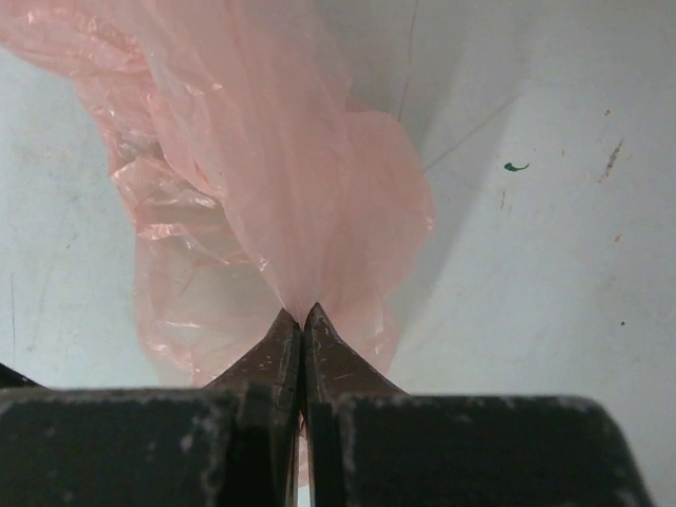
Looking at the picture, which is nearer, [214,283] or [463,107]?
[463,107]

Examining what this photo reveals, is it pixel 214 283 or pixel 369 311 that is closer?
pixel 369 311

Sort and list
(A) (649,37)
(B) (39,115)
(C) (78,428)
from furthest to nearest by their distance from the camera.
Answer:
(B) (39,115) > (A) (649,37) > (C) (78,428)

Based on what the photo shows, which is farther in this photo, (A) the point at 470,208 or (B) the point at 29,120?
(B) the point at 29,120

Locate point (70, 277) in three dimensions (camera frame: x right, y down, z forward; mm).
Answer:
(-201, 18, 327)

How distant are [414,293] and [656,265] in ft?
0.395

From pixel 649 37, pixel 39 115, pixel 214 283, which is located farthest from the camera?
pixel 39 115

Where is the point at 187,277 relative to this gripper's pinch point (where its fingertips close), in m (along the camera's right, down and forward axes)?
(-0.088, -0.001, 0.150)

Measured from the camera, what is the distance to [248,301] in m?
0.291

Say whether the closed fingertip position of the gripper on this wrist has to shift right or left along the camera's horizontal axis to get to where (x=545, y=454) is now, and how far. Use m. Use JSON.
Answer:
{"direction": "right", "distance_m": 0.027}

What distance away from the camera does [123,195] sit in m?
0.304

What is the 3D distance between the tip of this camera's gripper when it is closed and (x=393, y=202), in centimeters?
12.7

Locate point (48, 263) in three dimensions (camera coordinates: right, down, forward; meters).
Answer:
(-0.222, 0.008, 0.332)

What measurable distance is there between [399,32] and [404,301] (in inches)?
6.15

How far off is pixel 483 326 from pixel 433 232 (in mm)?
59

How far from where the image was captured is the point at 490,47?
25.5 cm

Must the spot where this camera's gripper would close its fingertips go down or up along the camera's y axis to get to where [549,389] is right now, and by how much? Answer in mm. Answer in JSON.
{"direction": "down", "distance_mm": 56}

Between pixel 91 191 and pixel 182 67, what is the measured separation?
6.31 inches

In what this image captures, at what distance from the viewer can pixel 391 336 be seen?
10.65 inches

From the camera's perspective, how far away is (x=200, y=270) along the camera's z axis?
29.6 cm

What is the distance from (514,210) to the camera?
0.254 m

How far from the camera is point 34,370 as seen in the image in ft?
1.106

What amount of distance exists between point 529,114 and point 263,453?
252 mm

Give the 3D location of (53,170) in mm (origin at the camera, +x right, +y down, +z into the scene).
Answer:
(-216, -63, 329)

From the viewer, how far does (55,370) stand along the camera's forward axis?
33.2cm

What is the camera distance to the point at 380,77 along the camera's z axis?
0.883ft
